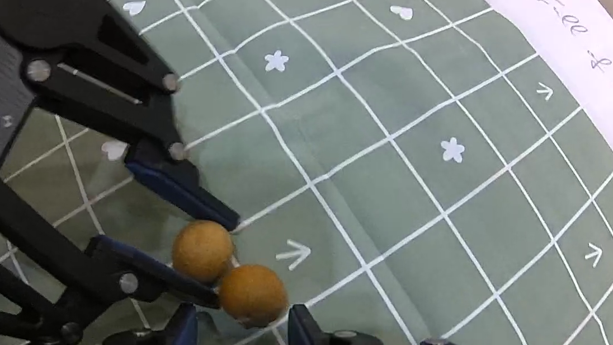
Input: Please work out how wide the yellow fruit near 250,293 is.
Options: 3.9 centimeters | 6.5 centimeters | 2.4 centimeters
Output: 2.4 centimeters
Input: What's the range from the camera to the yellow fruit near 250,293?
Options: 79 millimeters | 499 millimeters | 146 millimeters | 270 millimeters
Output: 146 millimeters
